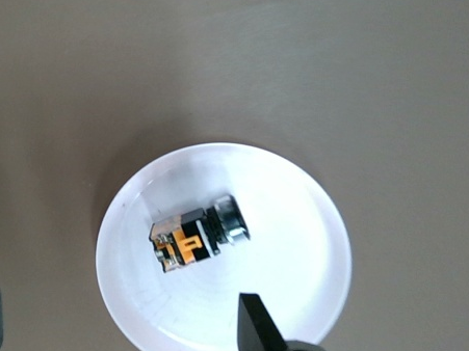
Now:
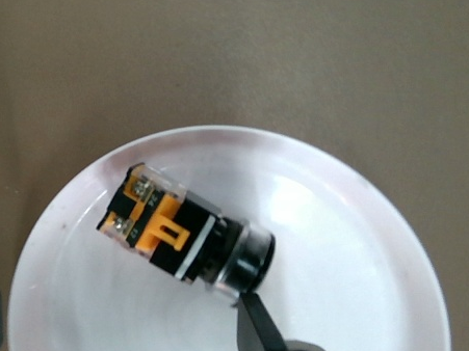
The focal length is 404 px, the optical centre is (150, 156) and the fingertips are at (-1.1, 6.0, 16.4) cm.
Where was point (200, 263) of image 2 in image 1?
[213, 238]
